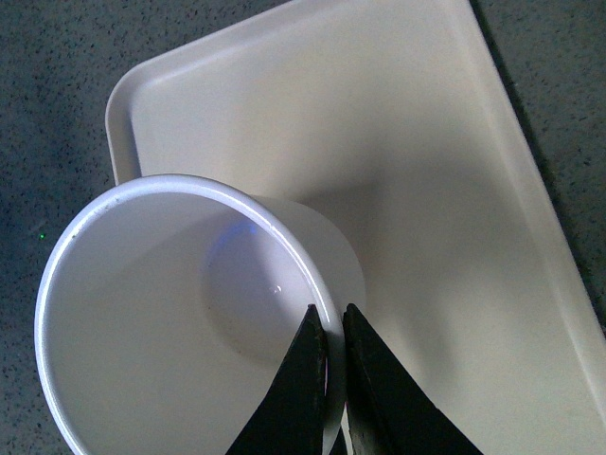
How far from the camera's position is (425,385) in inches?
7.10

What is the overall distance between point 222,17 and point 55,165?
0.14 m

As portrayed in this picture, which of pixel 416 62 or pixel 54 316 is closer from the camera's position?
pixel 54 316

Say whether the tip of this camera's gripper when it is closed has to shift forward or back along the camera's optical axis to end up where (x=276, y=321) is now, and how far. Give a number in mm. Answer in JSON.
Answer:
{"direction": "forward", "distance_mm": 77}

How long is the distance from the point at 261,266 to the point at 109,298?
69 mm

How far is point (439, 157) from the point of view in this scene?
19.5 centimetres

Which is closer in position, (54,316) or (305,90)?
(54,316)

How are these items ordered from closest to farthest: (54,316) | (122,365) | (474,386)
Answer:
1. (54,316)
2. (122,365)
3. (474,386)

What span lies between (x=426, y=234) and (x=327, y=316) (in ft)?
0.40

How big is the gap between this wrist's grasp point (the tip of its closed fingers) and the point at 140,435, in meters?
0.07

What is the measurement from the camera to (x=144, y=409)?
124 millimetres

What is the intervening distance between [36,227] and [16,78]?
10.5cm

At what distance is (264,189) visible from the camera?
0.21 m

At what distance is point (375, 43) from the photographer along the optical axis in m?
0.21

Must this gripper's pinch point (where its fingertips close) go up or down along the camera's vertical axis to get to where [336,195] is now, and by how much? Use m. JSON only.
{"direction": "up", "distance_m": 0.042}

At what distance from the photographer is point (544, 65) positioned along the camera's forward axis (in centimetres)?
18.9

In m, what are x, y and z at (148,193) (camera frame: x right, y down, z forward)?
(-0.039, -0.010, 0.094)

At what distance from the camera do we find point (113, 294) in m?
0.13

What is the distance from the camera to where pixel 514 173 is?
185 millimetres

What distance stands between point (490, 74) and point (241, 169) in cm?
14.0

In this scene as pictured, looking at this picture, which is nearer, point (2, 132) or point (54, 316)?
point (54, 316)

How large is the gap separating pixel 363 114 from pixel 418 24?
59 mm

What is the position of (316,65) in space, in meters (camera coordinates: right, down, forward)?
(0.008, -0.095, 0.214)

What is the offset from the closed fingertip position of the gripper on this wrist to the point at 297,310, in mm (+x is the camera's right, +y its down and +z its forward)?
(-10, 14, 75)

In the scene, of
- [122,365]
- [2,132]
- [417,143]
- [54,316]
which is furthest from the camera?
[2,132]

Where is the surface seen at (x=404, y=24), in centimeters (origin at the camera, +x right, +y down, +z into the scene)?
(5.6, -11.5, 20.8)

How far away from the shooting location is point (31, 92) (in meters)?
0.25
